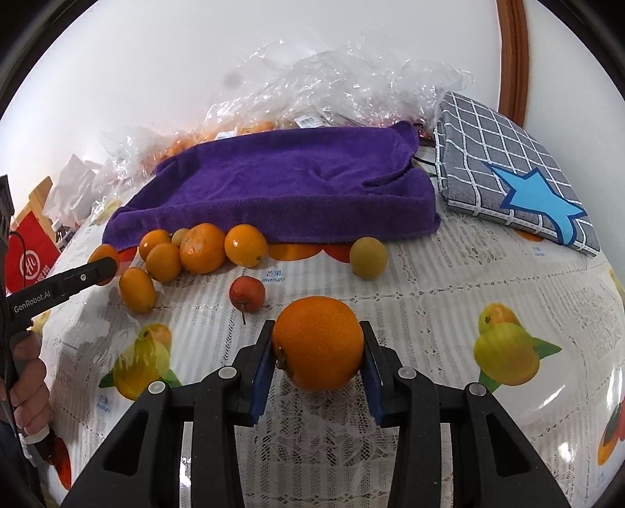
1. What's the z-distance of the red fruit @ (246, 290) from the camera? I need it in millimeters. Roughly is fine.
Approximately 144 mm
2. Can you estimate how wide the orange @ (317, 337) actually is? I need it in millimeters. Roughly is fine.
Approximately 36 mm
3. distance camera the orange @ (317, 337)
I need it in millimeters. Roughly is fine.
Approximately 87 mm
